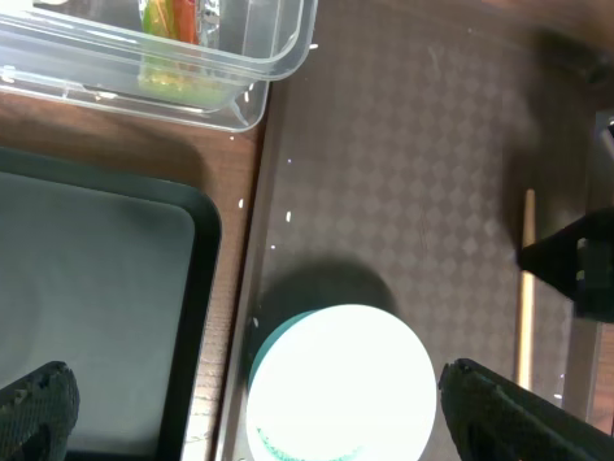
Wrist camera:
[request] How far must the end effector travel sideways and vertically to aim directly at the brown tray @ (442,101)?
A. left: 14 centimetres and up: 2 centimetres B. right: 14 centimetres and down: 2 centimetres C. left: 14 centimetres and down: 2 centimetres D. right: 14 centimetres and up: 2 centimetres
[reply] D.
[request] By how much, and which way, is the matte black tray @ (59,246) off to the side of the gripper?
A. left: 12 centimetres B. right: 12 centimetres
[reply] A.
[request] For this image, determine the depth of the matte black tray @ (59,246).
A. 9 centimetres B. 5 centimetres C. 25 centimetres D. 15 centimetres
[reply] C.
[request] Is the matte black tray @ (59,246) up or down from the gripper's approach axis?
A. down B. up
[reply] A.
